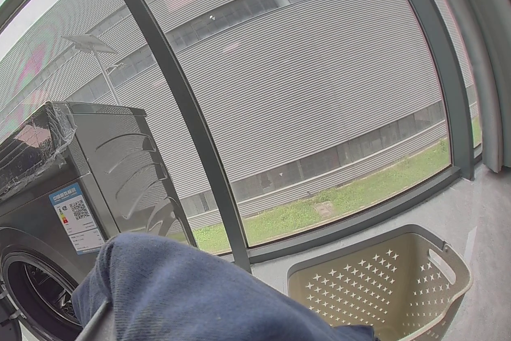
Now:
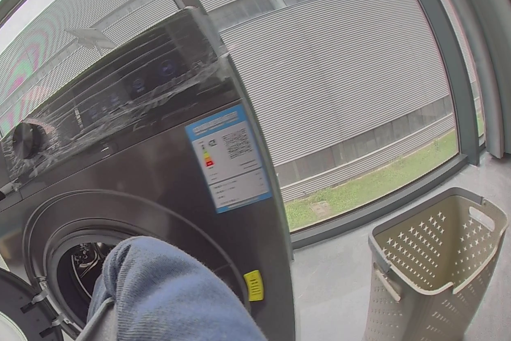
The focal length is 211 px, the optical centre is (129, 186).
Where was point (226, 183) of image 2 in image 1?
[77, 235]
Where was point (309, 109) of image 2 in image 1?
[272, 126]
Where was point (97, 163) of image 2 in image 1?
[11, 212]
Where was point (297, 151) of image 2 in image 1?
[259, 168]
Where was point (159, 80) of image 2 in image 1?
[29, 165]
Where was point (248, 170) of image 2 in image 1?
[89, 229]
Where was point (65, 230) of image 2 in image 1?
[7, 250]
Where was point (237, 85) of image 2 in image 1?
[75, 168]
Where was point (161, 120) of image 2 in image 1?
[36, 190]
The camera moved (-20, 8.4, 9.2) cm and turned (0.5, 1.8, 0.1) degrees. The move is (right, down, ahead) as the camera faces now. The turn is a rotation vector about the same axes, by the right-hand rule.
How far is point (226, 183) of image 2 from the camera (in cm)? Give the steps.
Same point in image 1: (77, 235)
Lens distortion: small
Corrected for the turn = (77, 235) rotated by (-0.5, -1.8, -0.1) degrees = (70, 237)
Parallax in x = 70 - 226 = -156 px
Pixels from centre = 70 - 129 = -59 px
Depth = (focal length * move right - pixels from centre * move ahead) / parallax = (211 * (-20) - (-59) * 9.2) / (-156) = (-4220 - (-542.8)) / (-156) = -3677.2 / (-156) = 23.6 cm
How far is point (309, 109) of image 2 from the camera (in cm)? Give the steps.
Same point in image 1: (272, 126)
Lens distortion: too large to triangulate
Depth by eye: about 73.1 cm
